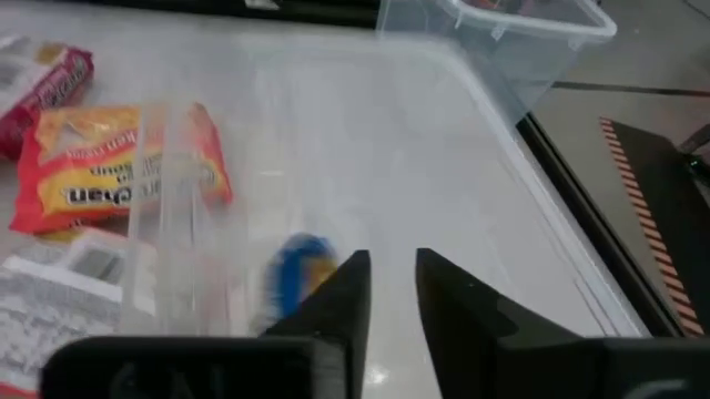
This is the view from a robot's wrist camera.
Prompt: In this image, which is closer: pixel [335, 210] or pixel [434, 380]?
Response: Pixel [434, 380]

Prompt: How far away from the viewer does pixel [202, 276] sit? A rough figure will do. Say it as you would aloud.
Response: Twenty-three centimetres

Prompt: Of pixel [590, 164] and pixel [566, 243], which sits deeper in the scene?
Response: Pixel [590, 164]

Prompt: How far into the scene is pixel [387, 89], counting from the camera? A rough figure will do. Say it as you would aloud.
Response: Forty-five centimetres

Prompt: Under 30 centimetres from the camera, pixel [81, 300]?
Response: Yes

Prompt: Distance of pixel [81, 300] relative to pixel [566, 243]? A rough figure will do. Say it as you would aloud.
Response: Forty-one centimetres

